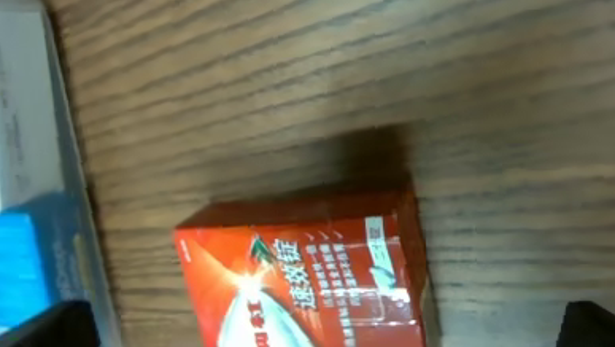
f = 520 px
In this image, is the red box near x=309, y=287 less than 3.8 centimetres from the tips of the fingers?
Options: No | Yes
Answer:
No
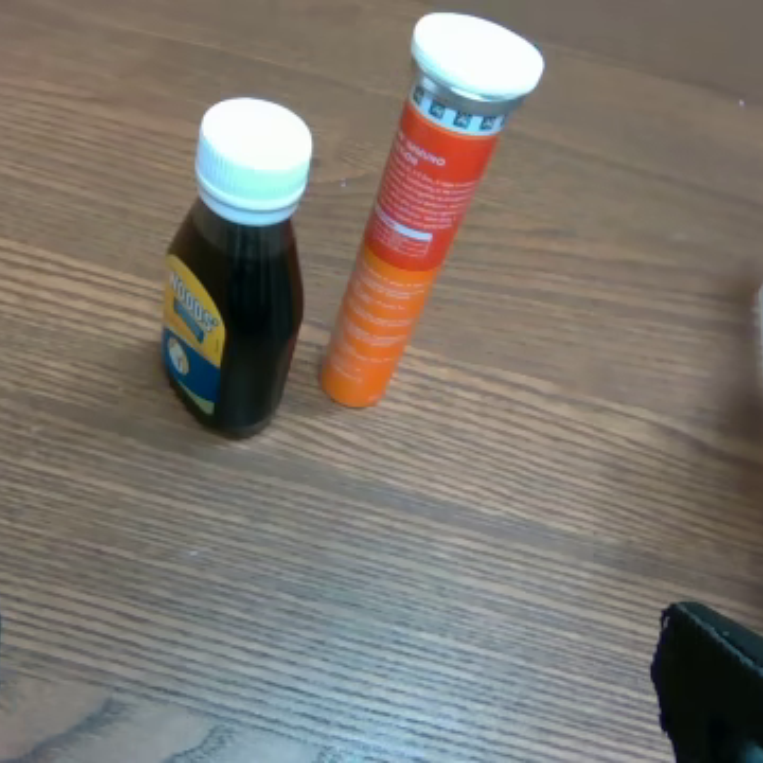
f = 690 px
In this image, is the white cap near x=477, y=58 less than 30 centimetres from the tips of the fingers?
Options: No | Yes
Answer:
Yes
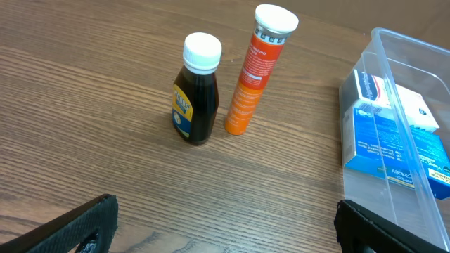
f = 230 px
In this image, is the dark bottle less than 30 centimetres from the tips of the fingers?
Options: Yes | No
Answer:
Yes
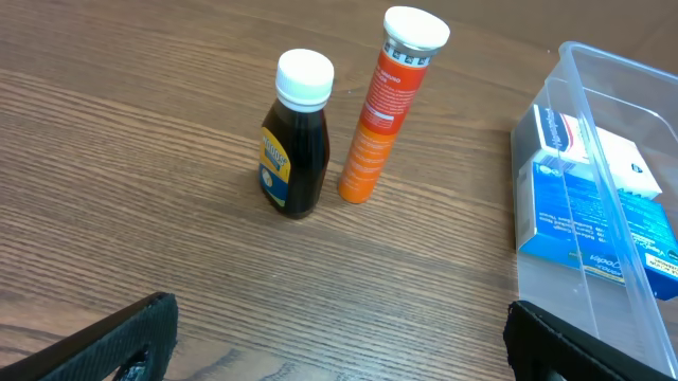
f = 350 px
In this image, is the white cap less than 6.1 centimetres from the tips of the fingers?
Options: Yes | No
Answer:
No
